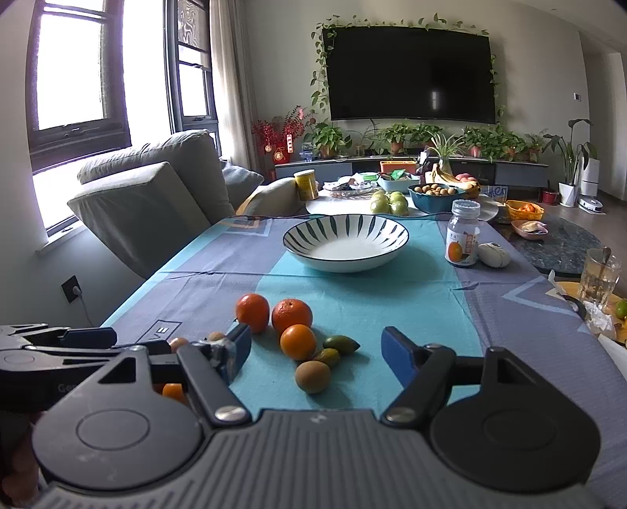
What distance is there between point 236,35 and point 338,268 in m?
2.762

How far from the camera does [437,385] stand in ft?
0.218

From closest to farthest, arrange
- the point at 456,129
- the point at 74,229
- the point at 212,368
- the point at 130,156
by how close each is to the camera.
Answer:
the point at 212,368 < the point at 130,156 < the point at 74,229 < the point at 456,129

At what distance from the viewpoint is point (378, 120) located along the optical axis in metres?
2.437

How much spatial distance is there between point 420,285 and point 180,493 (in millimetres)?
337

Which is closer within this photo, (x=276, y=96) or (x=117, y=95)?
(x=117, y=95)

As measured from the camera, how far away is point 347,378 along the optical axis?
0.729 feet

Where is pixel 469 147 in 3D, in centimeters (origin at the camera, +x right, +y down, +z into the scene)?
(142.1, -105.5, 229.3)

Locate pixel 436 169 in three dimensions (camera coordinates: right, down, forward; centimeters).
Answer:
(48.2, -36.6, 106.1)

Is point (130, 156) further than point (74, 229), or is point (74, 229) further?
point (74, 229)

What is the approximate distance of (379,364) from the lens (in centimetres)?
23.2

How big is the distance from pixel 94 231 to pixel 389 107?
245.9 centimetres

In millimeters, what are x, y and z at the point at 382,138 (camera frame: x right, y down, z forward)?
(588, -1088, 2375)

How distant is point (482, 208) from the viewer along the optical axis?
92.9cm

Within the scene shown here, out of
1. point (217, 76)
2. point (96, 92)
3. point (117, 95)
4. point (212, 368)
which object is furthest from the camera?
point (217, 76)

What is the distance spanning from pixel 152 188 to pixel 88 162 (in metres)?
0.471

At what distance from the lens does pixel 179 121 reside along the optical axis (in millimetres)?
1742

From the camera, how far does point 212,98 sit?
2160 mm

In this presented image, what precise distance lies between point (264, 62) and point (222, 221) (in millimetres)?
2472

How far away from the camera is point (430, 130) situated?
89.07 inches

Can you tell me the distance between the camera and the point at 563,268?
66.1 centimetres

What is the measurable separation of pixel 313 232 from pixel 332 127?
2.194 metres

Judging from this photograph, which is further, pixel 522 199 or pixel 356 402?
pixel 522 199
